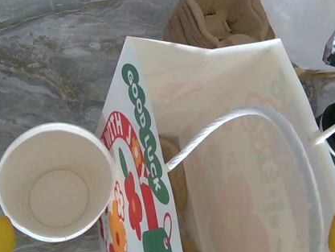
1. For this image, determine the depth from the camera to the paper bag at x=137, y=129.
Around 20 centimetres
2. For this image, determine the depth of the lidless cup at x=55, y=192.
Around 34 centimetres
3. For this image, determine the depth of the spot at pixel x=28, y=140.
Around 25 centimetres
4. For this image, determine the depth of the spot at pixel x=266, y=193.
Around 24 centimetres
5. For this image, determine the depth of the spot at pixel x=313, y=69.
Around 51 centimetres
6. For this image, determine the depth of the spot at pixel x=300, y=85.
Around 21 centimetres
